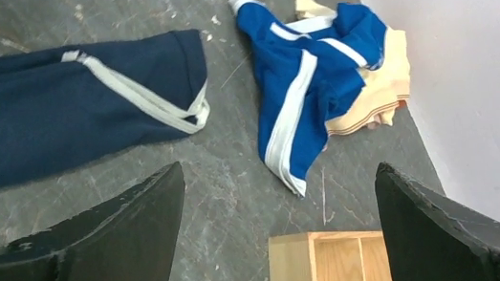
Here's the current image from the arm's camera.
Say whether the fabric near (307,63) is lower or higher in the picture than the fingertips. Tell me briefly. The fabric near (307,63) is higher in the picture.
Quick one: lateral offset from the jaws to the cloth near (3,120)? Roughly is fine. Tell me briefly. 7in left, roughly.
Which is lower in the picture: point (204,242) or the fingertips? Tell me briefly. In the picture, point (204,242) appears lower than the fingertips.
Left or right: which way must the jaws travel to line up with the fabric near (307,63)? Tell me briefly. Easy: right.
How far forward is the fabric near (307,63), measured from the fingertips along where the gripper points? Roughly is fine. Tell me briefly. Roughly 9in ahead of the tips.
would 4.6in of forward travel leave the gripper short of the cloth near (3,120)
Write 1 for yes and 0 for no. 0
